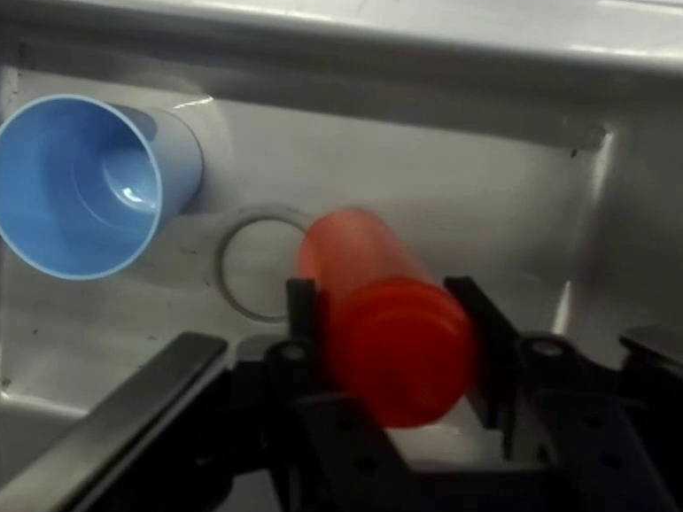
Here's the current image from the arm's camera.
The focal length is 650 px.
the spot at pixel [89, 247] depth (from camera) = 18 centimeters.
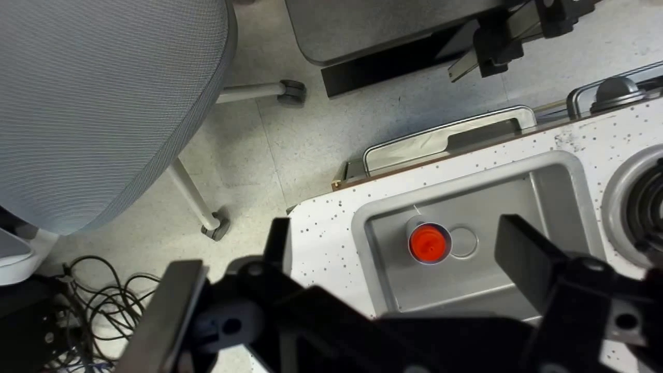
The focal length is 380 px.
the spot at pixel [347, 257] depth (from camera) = 44 centimeters.
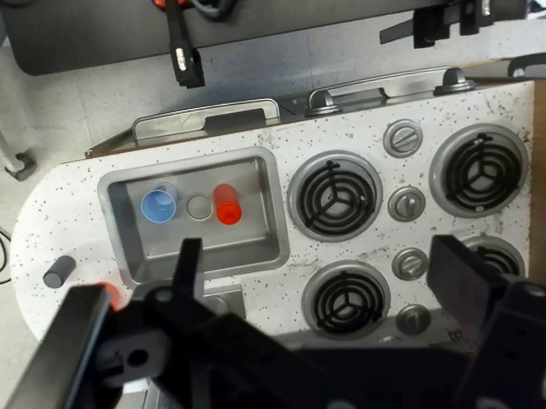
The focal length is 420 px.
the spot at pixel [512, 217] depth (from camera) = 62 centimeters.
